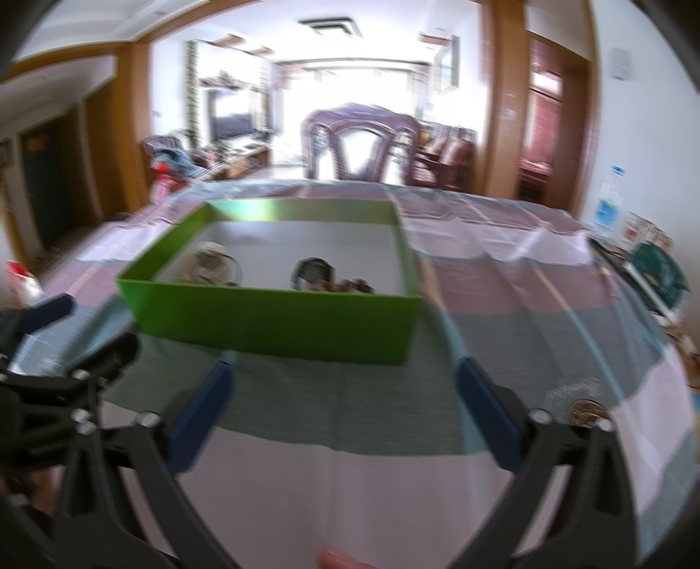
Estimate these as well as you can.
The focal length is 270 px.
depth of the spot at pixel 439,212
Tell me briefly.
Looks like 530 millimetres.
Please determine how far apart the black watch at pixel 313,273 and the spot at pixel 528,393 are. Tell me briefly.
I get 257 millimetres.
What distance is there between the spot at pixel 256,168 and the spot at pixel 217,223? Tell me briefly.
Looks like 4582 millimetres.
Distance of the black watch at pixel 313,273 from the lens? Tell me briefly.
Close to 303 millimetres.
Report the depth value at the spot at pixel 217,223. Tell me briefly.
368 millimetres, roughly.
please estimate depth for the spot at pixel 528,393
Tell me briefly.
Maybe 187 millimetres.
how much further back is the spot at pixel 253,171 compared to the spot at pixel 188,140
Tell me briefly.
Depth difference is 1240 millimetres.
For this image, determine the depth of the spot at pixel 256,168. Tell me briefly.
4265 millimetres, roughly.
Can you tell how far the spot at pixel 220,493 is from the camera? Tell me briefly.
It's about 122 millimetres away.
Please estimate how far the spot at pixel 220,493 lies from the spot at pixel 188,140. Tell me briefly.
4095 millimetres
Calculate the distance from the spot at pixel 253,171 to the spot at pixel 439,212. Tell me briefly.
The distance is about 4394 millimetres.
